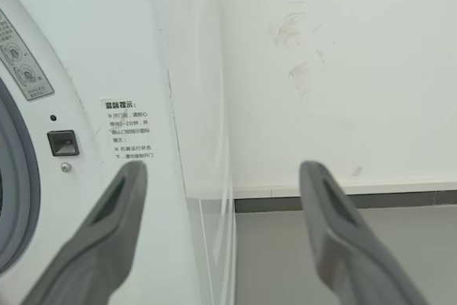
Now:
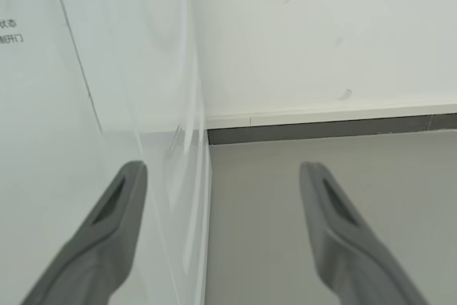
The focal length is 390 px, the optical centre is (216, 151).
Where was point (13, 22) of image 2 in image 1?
[149, 147]
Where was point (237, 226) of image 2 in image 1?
[260, 287]
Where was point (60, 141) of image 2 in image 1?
[162, 213]
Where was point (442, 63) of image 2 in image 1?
[440, 146]
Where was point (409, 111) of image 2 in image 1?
[413, 187]
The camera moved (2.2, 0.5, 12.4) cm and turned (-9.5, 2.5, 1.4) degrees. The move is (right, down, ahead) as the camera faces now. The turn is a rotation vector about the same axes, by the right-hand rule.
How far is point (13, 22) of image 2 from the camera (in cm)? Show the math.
Match in image 1: (149, 147)
Lens distortion: small
With the camera's turn undone = (149, 147) rotated by (9.5, -2.5, -1.4) degrees = (129, 83)
Parallax in x = 129 - 13 = 116 px
Pixels from centre = 129 - 216 = -87 px
Depth = (focal length × move right - pixels from centre × move ahead) / parallax = (390 × 2.2 - (-87) × 12.4) / 116 = (858 - (-1078.8)) / 116 = 1936.8 / 116 = 16.7 cm
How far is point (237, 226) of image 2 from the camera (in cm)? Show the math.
Match in image 1: (260, 287)
Lens distortion: small
With the camera's turn undone = (260, 287) rotated by (9.5, -2.5, -1.4) degrees = (244, 217)
Parallax in y = 217 - 226 = -9 px, too small to triangulate
Depth ≈ 71.4 cm
